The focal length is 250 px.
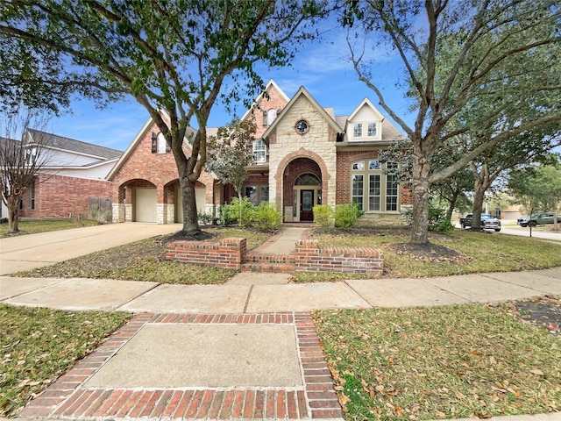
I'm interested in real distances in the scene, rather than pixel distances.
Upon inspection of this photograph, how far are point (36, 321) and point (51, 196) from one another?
21067 mm

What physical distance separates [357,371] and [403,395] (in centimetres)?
42

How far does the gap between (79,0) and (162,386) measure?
7.44 meters

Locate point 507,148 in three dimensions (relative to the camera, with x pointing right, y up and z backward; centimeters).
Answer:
(1080, 293, -1209)

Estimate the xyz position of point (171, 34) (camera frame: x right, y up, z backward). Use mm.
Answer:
(-2587, 4166, -6035)

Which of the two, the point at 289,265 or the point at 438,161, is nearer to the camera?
the point at 289,265

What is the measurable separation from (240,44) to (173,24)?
5.10ft

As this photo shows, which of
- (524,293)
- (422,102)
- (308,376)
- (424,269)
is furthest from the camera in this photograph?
(422,102)

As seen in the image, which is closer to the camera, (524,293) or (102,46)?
(524,293)

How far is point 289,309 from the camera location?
3818 millimetres

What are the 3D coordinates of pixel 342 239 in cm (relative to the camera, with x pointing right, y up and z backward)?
(229, -105, -942)

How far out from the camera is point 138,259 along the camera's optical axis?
6.48 m

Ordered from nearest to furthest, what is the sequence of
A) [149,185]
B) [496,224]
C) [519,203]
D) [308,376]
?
[308,376]
[149,185]
[496,224]
[519,203]

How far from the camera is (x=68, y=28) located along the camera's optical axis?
227 inches

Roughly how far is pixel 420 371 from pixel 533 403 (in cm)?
81

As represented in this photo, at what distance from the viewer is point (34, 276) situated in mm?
5418

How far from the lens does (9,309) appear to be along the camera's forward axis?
12.2 feet

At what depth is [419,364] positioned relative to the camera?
252cm

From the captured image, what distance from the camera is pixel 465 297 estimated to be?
4.32 metres

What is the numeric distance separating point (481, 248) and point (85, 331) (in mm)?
10257

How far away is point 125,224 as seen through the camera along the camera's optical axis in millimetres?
15797

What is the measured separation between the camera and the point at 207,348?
2.79 metres

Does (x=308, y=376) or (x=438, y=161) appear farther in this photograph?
(x=438, y=161)
